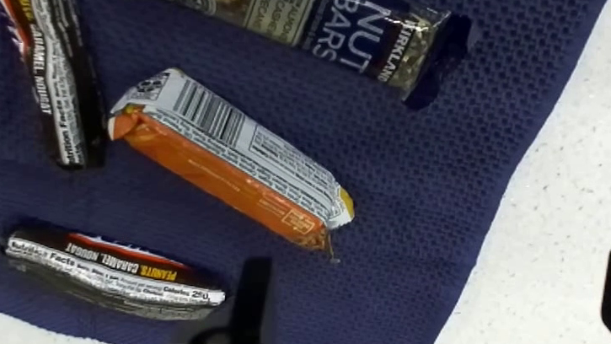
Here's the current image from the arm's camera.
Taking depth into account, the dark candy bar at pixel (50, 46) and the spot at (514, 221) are 24.6 cm apart.
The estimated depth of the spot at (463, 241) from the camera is 33.9 cm.
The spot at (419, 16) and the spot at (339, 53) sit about 3.7 cm from each other.
